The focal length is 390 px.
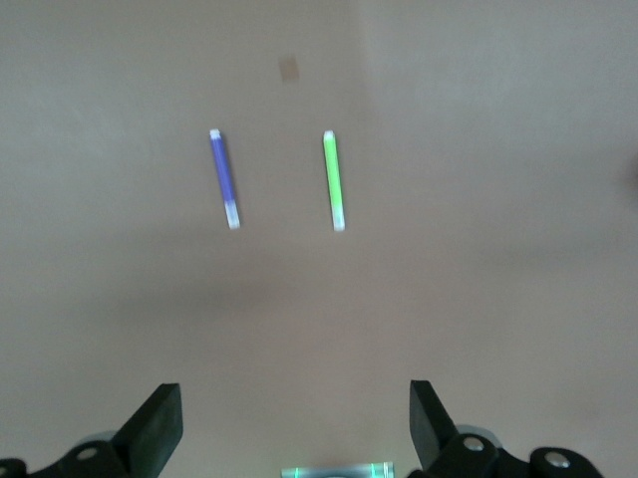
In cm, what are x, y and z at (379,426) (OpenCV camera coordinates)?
(9.5, 30.4, 63.7)

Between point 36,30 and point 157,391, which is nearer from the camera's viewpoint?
point 157,391

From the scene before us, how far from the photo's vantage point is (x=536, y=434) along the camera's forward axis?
63.5 centimetres

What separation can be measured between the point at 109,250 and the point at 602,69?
724 millimetres

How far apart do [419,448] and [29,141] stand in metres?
0.633

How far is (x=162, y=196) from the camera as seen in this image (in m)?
0.550

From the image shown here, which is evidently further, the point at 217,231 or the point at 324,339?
the point at 324,339

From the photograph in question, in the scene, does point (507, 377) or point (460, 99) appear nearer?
point (460, 99)

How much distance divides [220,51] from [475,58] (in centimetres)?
33.1

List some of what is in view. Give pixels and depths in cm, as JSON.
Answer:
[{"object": "purple pen", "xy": [225, 178], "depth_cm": 54.1}, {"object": "green pen", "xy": [334, 179], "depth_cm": 53.5}]

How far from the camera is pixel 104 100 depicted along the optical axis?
0.519 meters

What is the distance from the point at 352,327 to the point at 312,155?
26.4 centimetres

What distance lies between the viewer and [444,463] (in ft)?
0.317

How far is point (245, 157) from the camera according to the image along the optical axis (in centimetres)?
53.5

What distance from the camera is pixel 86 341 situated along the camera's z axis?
1.997 feet

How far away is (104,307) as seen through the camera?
59.4cm

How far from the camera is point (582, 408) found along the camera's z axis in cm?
62.1

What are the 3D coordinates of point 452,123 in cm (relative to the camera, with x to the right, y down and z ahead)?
(17.5, -16.1, 51.8)
